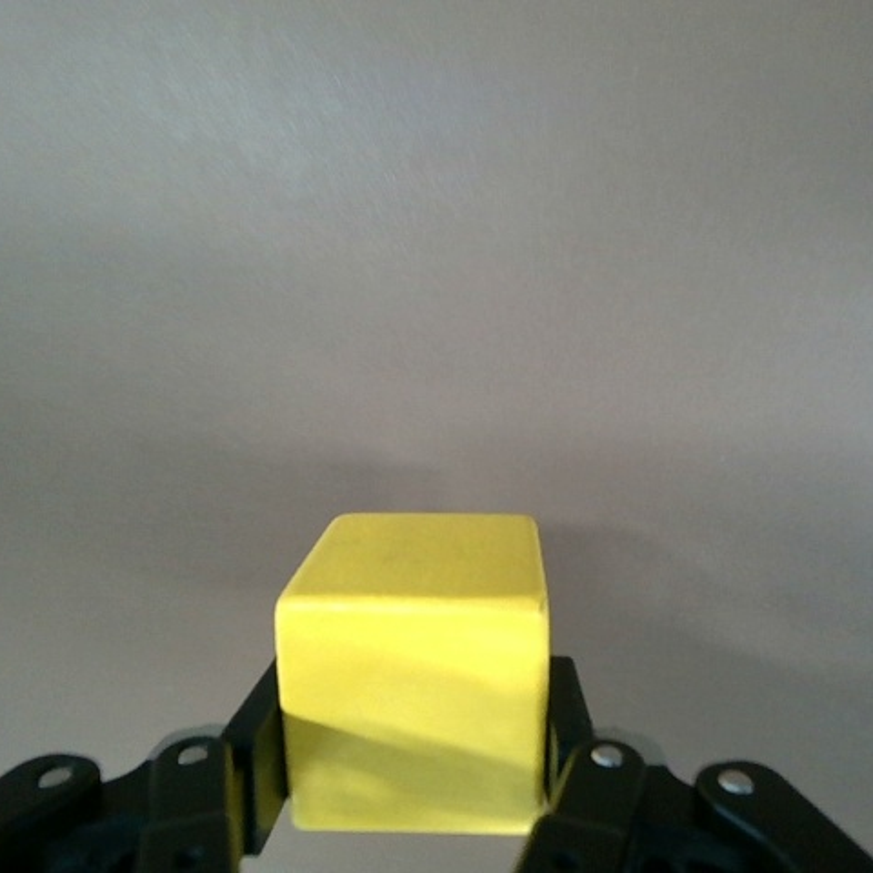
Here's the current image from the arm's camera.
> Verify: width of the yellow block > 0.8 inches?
yes
